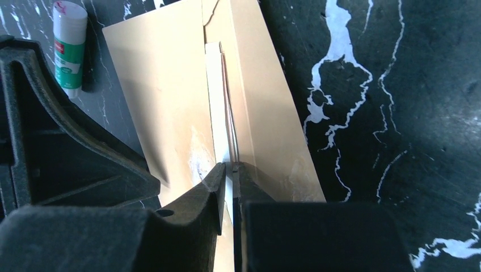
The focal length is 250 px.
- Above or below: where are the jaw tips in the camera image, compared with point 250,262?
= above
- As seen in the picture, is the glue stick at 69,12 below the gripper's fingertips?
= no
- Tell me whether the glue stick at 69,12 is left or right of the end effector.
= left
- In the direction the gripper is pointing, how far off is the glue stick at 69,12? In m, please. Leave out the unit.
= 0.094
